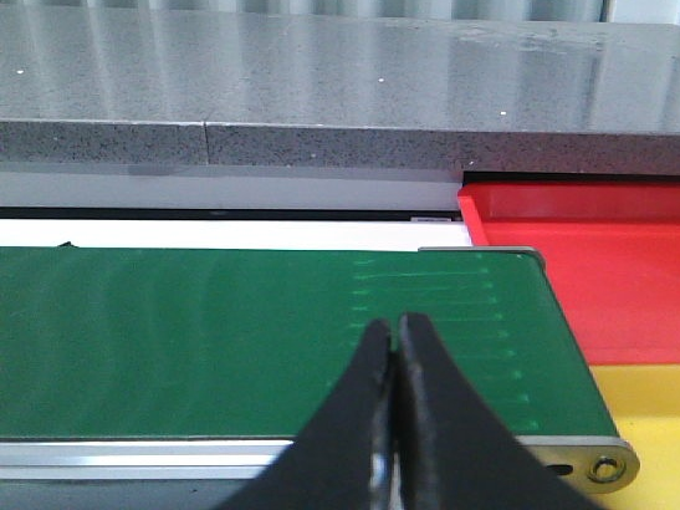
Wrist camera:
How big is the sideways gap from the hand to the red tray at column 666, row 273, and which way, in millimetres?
Right by 210 mm.

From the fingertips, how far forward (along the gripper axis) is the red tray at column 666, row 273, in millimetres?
340 mm.

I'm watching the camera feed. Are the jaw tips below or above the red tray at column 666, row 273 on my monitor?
Below.

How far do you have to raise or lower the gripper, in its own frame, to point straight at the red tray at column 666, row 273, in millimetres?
Down by 157 mm.

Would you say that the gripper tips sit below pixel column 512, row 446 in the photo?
No.

